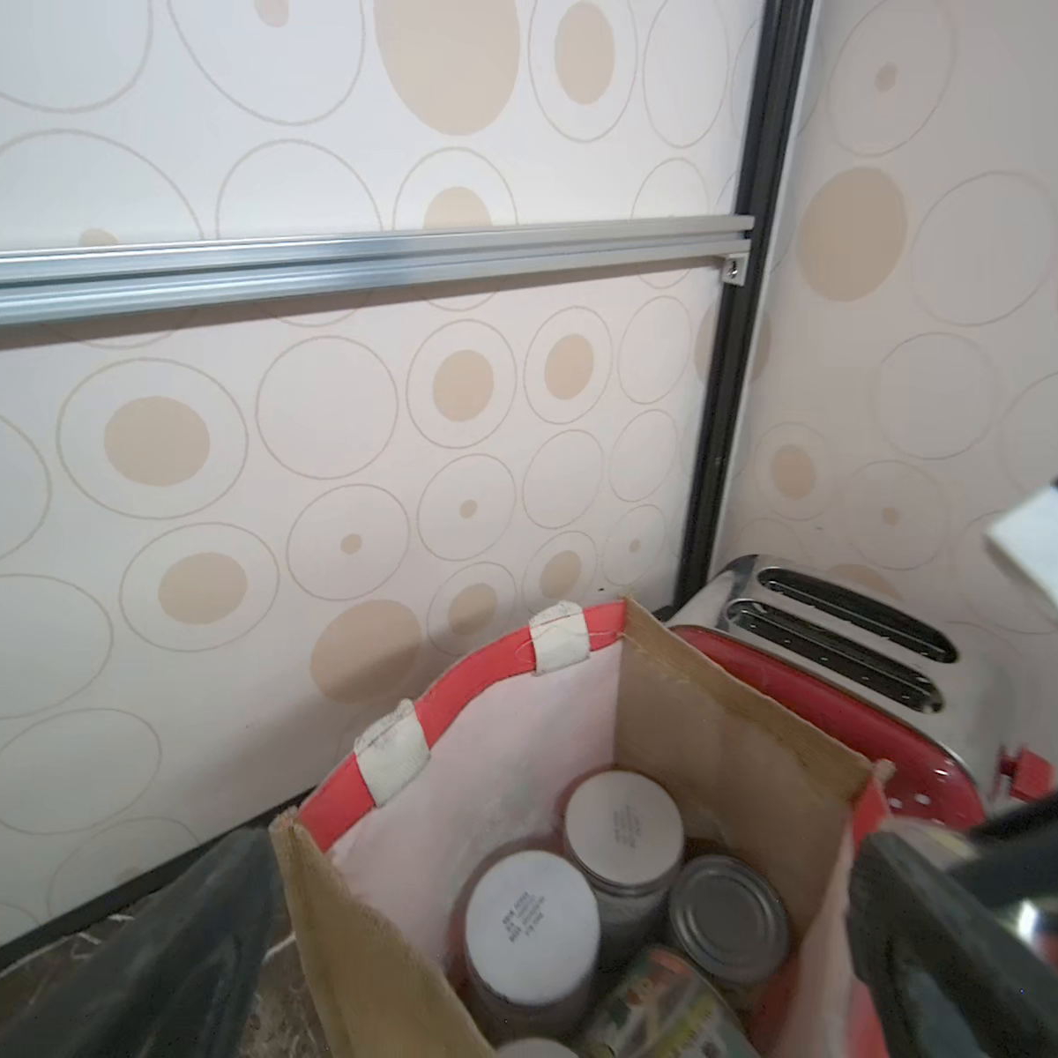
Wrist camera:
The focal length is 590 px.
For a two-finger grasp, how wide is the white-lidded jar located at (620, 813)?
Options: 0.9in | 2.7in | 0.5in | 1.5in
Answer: 2.7in
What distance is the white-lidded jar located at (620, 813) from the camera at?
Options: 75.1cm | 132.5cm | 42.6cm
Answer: 42.6cm
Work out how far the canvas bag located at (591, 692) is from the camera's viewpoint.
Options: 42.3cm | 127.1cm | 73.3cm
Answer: 42.3cm
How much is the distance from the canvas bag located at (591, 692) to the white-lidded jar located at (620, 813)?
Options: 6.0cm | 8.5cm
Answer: 8.5cm
